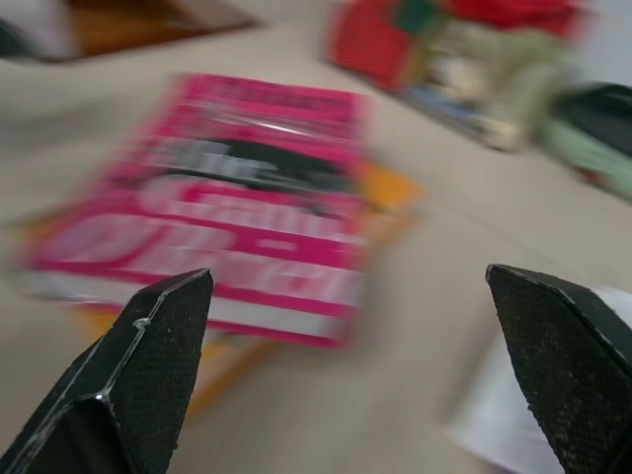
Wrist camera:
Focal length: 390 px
Which of the two, the surface at [484, 82] or the surface at [395, 204], is further from the camera? Answer: the surface at [484, 82]
Which of the two, the surface at [128, 361] or the surface at [446, 26], is further from the camera? Answer: the surface at [446, 26]
Which of the two, the surface at [297, 164] or the surface at [535, 405], is further from the camera? Answer: the surface at [297, 164]
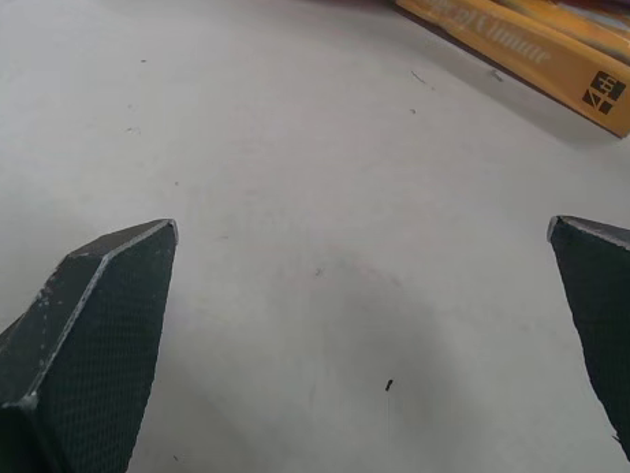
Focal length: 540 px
Which of the two, the surface at [346, 213] or the surface at [104, 268], is further from the camera? Answer: the surface at [346, 213]
Which of the two, the surface at [407, 219] or the surface at [43, 18], is further from the camera? Answer: the surface at [43, 18]
Which of the two, the surface at [58, 108] or the surface at [84, 356], is further from the camera? Answer: the surface at [58, 108]
